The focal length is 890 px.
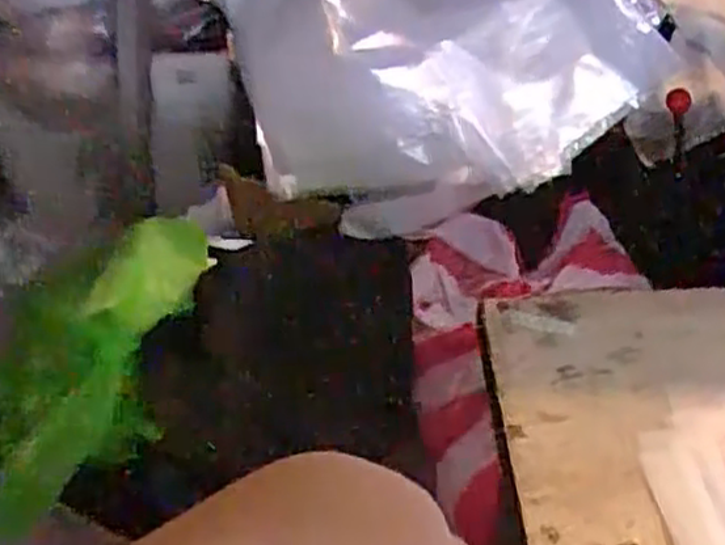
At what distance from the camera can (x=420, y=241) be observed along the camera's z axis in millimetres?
951

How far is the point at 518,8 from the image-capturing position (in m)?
0.838

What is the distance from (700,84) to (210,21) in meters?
0.658

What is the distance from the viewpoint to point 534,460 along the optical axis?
1.709ft

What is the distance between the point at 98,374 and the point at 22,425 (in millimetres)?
75

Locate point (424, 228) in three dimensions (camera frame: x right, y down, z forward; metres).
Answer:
(0.066, -0.047, 0.945)

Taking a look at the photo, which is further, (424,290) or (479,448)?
(424,290)

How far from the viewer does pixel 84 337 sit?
721mm

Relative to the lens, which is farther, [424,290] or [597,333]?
[424,290]

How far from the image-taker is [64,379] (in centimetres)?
71.8

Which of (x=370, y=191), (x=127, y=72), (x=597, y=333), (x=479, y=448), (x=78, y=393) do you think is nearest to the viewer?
(x=597, y=333)

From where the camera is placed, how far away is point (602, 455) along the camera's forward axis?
1.721ft

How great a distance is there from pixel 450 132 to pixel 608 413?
1.309 feet

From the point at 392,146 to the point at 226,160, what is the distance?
9.70 inches

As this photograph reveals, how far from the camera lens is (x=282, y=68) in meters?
0.944

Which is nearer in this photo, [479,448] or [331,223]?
[479,448]

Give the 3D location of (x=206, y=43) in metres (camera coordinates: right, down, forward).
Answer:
(-0.179, -0.263, 1.021)

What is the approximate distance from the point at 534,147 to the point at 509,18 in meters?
0.129

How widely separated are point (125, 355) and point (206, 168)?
38.6cm

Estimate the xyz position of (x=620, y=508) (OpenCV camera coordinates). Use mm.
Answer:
(145, 133, 497)

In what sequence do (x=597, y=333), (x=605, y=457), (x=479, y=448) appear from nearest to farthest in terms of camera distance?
(x=605, y=457) < (x=597, y=333) < (x=479, y=448)

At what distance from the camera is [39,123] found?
109.5 centimetres

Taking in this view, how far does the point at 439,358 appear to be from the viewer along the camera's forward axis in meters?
0.910
